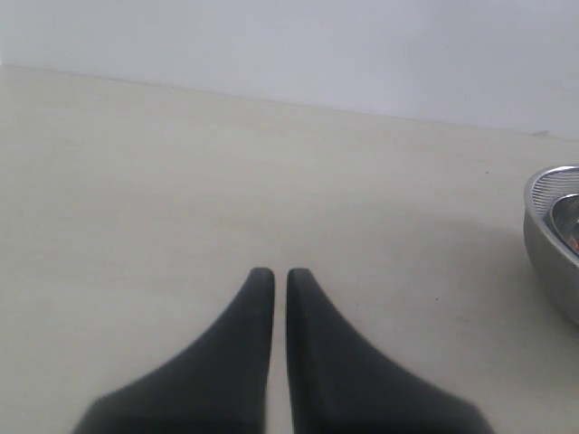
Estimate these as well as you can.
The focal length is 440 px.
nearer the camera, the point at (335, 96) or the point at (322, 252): point at (322, 252)
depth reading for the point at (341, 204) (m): 0.442
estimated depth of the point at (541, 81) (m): 0.587
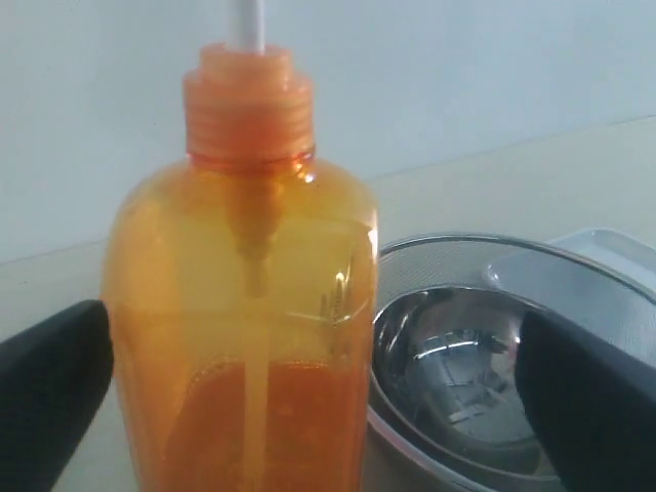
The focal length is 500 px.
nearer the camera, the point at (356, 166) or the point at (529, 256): point at (529, 256)
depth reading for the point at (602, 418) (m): 0.091
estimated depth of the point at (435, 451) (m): 0.214
